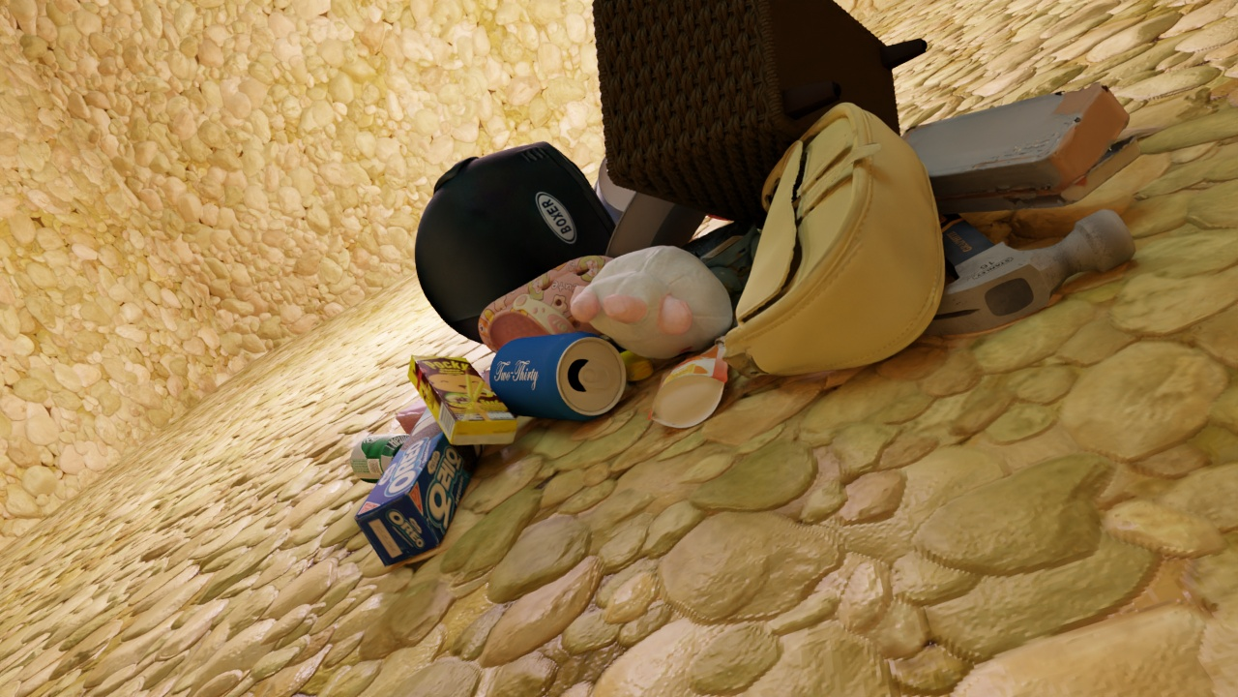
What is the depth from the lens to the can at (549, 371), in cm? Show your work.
Opposite edges: (489, 376), (627, 376)
Real size across the view ≈ 13.0 cm
Size in pixels = 627 − 489 = 138 px
Focal length ≈ 890 px
Distance = focal length × real size ÷ size in pixels = 890 × 13.0 ÷ 138 = 83.8 cm
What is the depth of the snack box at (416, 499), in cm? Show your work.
Opposite edges: (463, 446), (383, 565)
Real size across the view ≈ 13.2 cm
Size in pixels = √((463 − 383)² + (565 − 446)²) = 143 px
Distance = focal length × real size ÷ size in pixels = 890 × 13.2 ÷ 143 = 82.2 cm
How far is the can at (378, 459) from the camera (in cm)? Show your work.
Opposite edges: (391, 433), (359, 479)
Real size across the view ≈ 5.9 cm
Size in pixels = √((391 − 359)² + (479 − 433)²) = 56 px
Distance = focal length × real size ÷ size in pixels = 890 × 5.9 ÷ 56 = 93.8 cm
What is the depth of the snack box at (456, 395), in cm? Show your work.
Opposite edges: (425, 357), (495, 444)
Real size across the view ≈ 10.7 cm
Size in pixels = √((495 − 425)² + (444 − 357)²) = 112 px
Distance = focal length × real size ÷ size in pixels = 890 × 10.7 ÷ 112 = 85.0 cm
